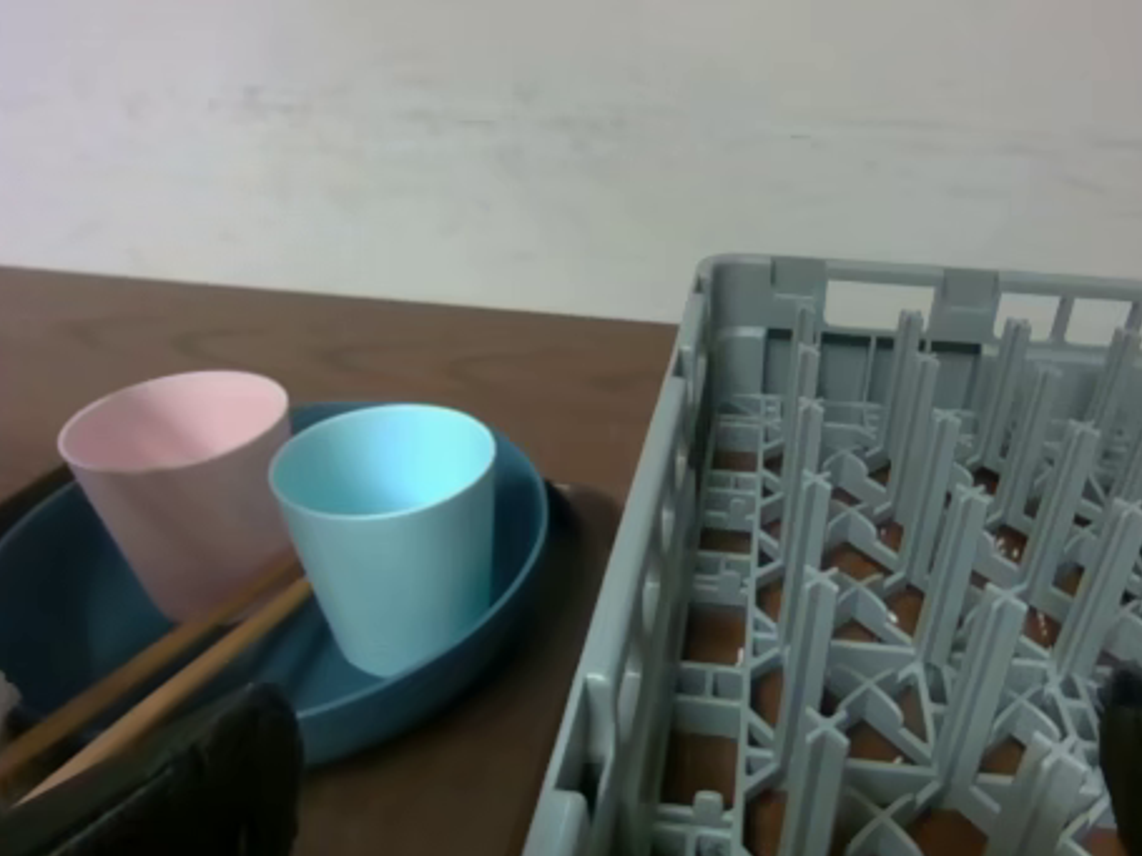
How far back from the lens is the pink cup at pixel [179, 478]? 27.8 centimetres
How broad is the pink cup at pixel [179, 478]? 7.1 centimetres
